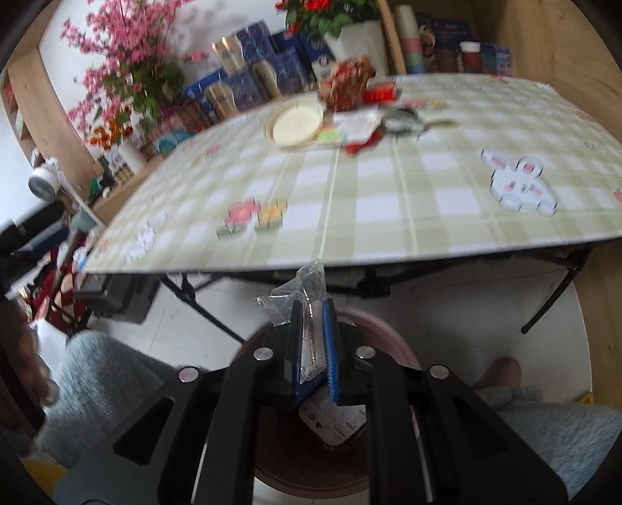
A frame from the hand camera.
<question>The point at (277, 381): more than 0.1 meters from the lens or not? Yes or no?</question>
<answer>No.</answer>
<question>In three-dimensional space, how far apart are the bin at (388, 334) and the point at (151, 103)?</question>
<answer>I get 1.265 meters.</answer>
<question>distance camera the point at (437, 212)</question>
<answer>Roughly 0.159 meters from the viewpoint.</answer>
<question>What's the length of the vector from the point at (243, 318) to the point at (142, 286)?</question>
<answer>~0.623 meters</answer>
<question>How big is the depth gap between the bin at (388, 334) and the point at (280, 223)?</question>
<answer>0.055 meters more distance.</answer>
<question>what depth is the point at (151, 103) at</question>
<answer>Maybe 0.781 meters.</answer>
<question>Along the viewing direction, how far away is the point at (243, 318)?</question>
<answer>It's roughly 0.758 meters from the lens.</answer>
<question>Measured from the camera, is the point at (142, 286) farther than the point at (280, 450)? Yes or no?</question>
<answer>Yes.</answer>
